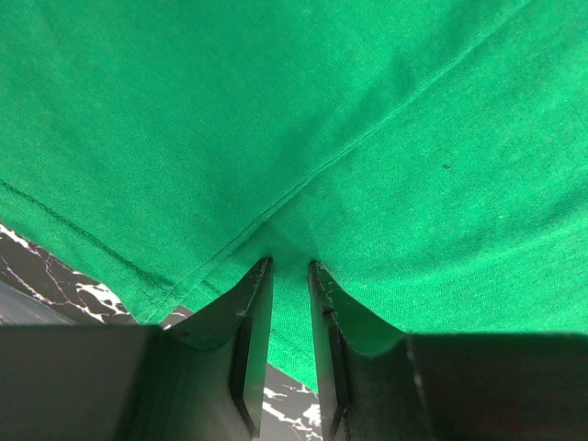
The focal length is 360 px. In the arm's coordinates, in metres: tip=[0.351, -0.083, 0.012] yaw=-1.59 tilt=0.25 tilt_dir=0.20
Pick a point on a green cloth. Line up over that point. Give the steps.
Green cloth: at (399, 142)
Spot straight below the gripper: (291, 261)
Gap right in the image ≈ 0.036 m
Gap up in the image ≈ 0.055 m
Image right, in the arm's axes = (cos(yaw), sin(yaw)) = (cos(-1.59), sin(-1.59)) = (-0.019, -1.000)
Image up, in the arm's axes = (-sin(yaw), cos(yaw)) = (1.000, -0.019)
Move = gap right · image right + gap up · image up = 0.036 · (-0.019, -1.000) + 0.055 · (1.000, -0.019) = (0.054, -0.037) m
New position = tip + move = (0.351, -0.083) + (0.054, -0.037) = (0.405, -0.120) m
Distance to move = √(0.054² + (-0.037)²) = 0.065 m
Lined up before moving (within 0.02 m)? 0.065 ≥ 0.02, so no
